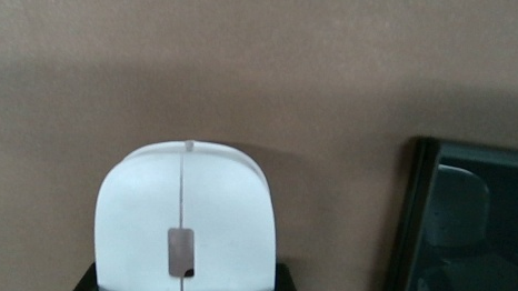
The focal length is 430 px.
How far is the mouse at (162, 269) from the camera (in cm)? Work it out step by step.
Actual size ≈ 5.4 cm
Edge pixels: (97, 269), (274, 269)
Apparent size = 274 − 97 = 177 px
Distance = focal length × actual size / apparent size = 430 × 5.4 / 177 = 13.1 cm
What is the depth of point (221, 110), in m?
0.150
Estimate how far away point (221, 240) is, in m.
0.129
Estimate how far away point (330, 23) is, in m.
0.142
